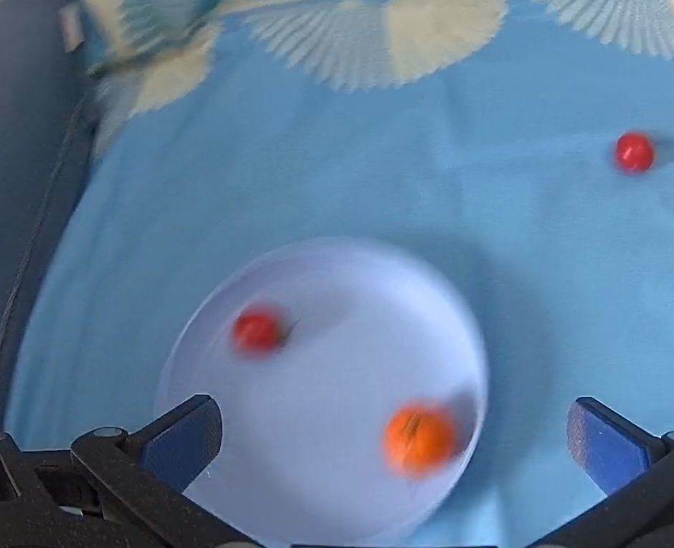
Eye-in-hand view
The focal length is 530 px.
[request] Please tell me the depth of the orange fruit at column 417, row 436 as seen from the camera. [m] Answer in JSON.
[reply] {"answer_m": 0.261}
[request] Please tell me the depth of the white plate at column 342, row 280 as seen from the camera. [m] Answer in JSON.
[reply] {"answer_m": 0.346}
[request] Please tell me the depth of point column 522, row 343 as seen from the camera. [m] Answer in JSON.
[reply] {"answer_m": 0.304}
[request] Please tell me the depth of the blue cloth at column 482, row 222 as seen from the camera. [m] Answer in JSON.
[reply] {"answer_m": 0.356}
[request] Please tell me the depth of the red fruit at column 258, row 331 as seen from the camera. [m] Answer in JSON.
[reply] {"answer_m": 0.327}
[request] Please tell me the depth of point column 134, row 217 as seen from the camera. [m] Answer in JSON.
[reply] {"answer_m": 0.435}
